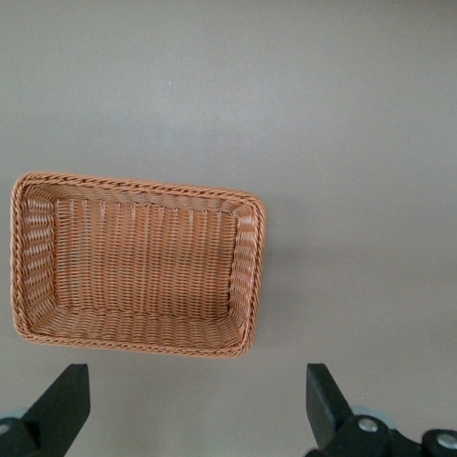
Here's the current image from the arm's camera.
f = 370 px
**Question:** Grasp planning: width of the brown basket at (135, 266)?
A: 804 millimetres
B: 437 millimetres
C: 238 millimetres
**Answer:** C

**Question:** Longest side of the brown basket at (135, 266) — how long?
A: 132 millimetres
B: 341 millimetres
C: 212 millimetres
**Answer:** B

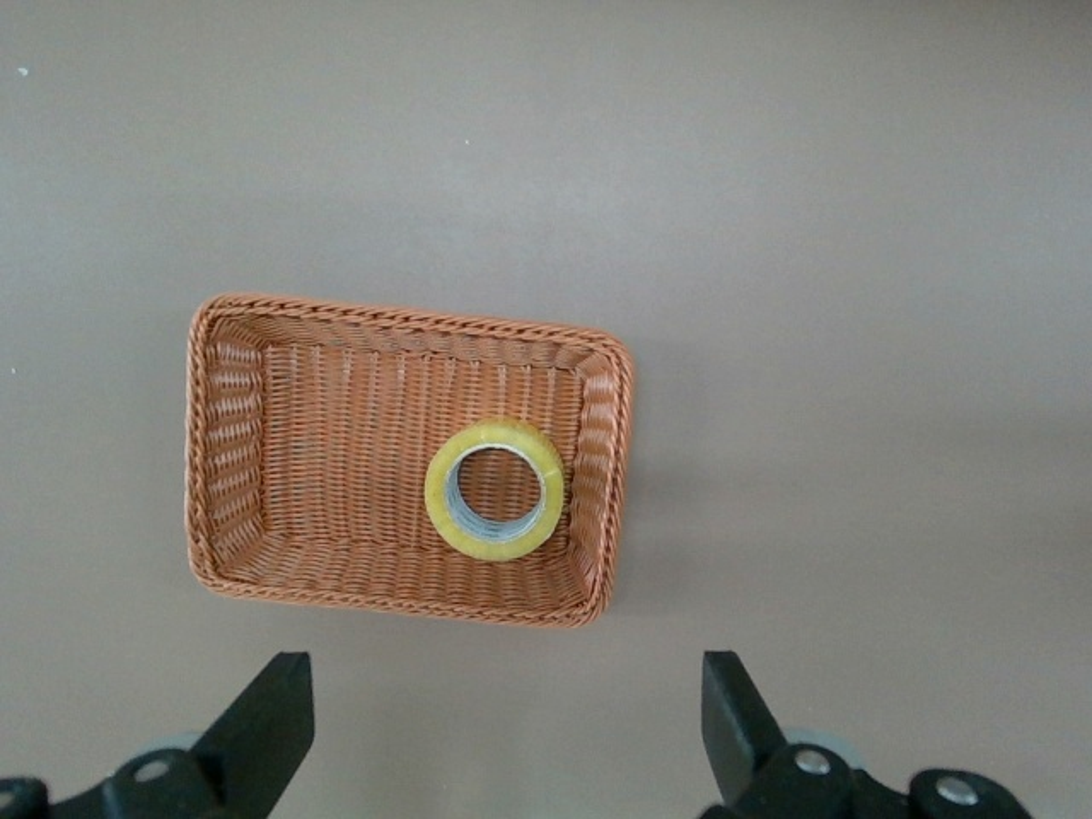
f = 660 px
**Question:** Grasp planning: width of the tape at (483, 538)?
A: 171 millimetres
B: 109 millimetres
**Answer:** B

